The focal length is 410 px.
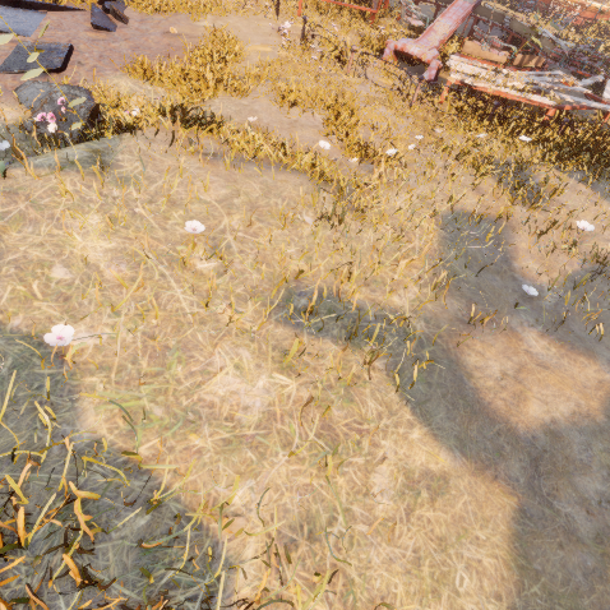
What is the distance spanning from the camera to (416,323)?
5055mm

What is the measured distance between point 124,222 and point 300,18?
12156mm

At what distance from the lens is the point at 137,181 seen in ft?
16.3

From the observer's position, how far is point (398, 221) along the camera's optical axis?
587cm

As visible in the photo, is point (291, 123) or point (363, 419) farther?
point (291, 123)

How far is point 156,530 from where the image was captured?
301cm

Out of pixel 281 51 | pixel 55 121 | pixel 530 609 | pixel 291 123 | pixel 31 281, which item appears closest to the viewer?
pixel 530 609

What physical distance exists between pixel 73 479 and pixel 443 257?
5.24 m

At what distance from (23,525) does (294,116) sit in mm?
7920

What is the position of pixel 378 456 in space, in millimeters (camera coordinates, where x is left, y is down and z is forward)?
(-670, 1333, 3702)

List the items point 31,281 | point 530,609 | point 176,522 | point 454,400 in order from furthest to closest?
point 454,400 > point 31,281 > point 530,609 > point 176,522

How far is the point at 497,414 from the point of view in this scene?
4.38m

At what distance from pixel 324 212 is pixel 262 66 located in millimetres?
6188

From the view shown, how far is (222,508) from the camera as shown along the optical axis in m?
2.93

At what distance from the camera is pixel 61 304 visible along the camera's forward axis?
3950 mm

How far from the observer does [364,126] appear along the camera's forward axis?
8985 mm

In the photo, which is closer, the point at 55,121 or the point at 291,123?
the point at 55,121

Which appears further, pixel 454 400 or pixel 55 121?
pixel 55 121

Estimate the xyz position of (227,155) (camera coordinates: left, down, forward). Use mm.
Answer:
(1195, -2384, 6411)

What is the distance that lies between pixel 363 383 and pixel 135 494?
7.08 ft

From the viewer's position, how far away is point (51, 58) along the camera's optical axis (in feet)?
28.4

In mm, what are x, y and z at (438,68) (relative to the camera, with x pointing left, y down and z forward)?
(-3897, -6909, 11122)

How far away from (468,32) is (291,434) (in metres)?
19.8
